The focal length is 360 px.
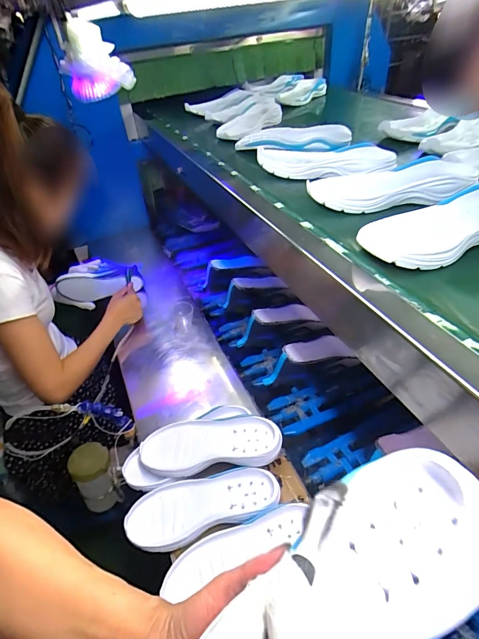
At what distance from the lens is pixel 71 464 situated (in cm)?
68.3

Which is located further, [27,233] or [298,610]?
[27,233]

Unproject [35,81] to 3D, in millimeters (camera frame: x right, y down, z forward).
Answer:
(-658, -767, 1171)

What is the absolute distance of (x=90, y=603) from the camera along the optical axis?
0.269 metres

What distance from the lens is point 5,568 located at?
0.278 metres

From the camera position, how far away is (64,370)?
0.789 m

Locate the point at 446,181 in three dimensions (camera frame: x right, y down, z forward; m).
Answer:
(0.290, -0.194, 0.509)

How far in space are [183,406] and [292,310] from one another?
0.366 m

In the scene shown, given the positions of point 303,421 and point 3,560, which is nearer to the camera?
point 3,560

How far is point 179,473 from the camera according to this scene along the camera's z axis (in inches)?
24.13

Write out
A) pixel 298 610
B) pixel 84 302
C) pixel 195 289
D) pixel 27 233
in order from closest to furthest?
pixel 298 610
pixel 27 233
pixel 84 302
pixel 195 289

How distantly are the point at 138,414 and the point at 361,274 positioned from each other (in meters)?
0.572

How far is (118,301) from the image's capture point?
0.930 m

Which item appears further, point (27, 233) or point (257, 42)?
point (257, 42)

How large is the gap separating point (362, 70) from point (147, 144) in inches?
37.13

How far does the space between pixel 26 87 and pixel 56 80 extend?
0.669ft

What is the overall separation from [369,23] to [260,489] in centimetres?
164.6

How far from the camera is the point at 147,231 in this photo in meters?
1.533

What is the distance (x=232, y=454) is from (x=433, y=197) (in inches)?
19.86

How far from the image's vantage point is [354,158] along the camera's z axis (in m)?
0.642

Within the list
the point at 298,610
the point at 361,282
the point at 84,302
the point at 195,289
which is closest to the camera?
the point at 298,610

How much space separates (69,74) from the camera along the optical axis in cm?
72.1

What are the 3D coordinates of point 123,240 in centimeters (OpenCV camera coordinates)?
(-44.1, -30.2, 138.7)
